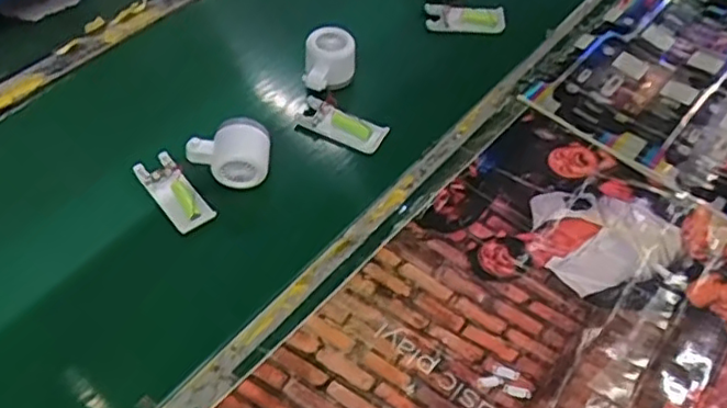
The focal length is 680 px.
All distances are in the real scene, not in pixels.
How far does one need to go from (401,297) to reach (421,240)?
69 millimetres

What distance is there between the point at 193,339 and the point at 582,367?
1.376 feet

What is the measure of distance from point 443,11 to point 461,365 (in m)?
0.491

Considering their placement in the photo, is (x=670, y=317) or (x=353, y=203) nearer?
(x=670, y=317)

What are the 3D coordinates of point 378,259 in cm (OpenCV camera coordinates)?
(1.4, 5.4, 66.8)

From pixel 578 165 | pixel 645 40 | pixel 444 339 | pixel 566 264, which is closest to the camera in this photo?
pixel 444 339

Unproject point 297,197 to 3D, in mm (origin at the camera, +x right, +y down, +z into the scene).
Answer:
(-73, -7, 749)

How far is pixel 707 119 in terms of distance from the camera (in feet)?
2.723

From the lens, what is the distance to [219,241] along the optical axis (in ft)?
2.423

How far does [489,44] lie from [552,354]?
0.458 metres

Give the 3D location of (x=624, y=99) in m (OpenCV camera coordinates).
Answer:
(0.320, -0.129, 0.839)

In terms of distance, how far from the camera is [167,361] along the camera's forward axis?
2.563 ft

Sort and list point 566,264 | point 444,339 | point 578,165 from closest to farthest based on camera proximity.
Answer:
point 444,339 < point 566,264 < point 578,165

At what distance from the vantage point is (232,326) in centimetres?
76.3

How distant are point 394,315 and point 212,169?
9.57 inches

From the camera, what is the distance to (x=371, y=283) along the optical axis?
650 millimetres

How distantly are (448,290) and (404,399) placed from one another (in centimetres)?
11.9

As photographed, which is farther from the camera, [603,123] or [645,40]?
[645,40]

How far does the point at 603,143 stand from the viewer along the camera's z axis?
781mm

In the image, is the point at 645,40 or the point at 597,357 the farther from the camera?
the point at 645,40

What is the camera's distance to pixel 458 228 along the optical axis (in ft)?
2.290

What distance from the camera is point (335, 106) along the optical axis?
0.782 meters

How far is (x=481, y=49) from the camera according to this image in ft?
3.019
